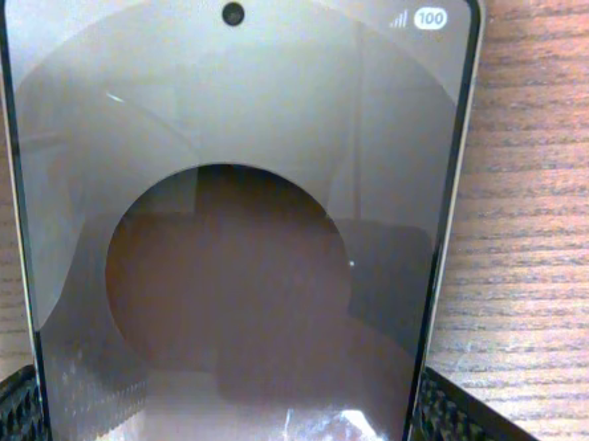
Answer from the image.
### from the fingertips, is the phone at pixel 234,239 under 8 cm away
yes

